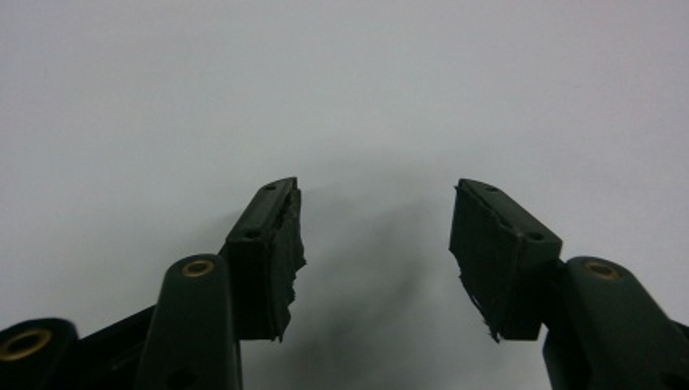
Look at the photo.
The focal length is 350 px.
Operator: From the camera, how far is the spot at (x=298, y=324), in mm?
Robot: 117 mm
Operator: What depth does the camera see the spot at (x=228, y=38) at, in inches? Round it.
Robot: 7 in
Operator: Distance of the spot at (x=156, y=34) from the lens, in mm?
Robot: 182 mm
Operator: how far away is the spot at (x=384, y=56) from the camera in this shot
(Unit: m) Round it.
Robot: 0.17 m
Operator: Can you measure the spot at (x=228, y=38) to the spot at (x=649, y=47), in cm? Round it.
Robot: 21 cm
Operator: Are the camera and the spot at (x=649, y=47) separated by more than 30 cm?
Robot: nope
